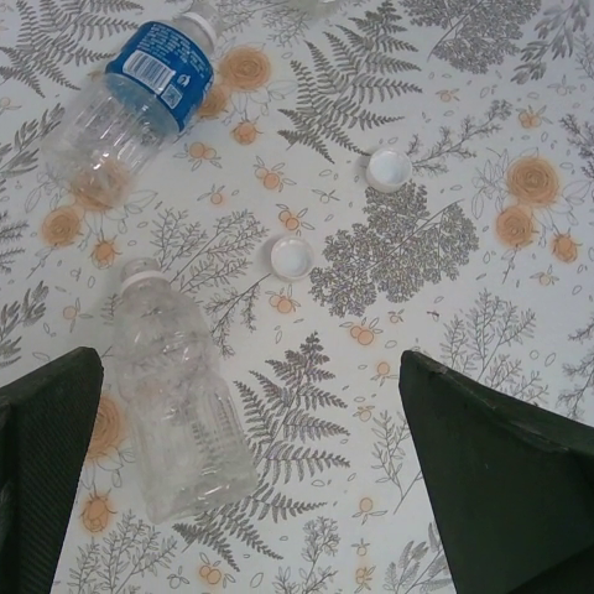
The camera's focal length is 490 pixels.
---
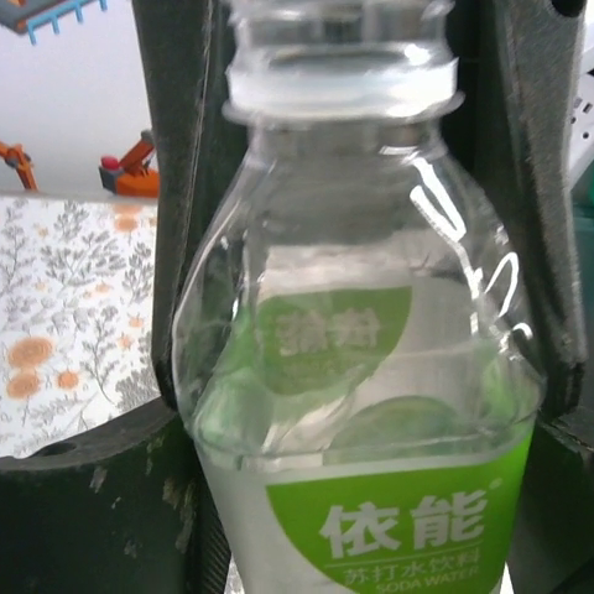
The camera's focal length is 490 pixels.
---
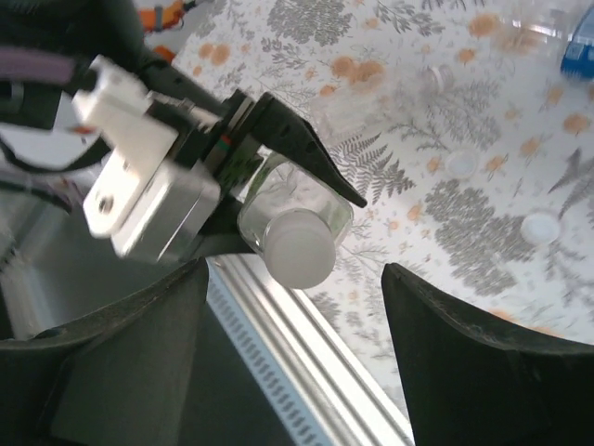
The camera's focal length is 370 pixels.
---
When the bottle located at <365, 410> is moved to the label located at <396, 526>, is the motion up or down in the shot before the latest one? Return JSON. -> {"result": "down"}
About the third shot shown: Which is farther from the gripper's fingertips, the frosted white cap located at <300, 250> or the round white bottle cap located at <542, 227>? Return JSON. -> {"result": "round white bottle cap"}
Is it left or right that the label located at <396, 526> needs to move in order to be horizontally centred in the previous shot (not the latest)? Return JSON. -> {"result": "left"}
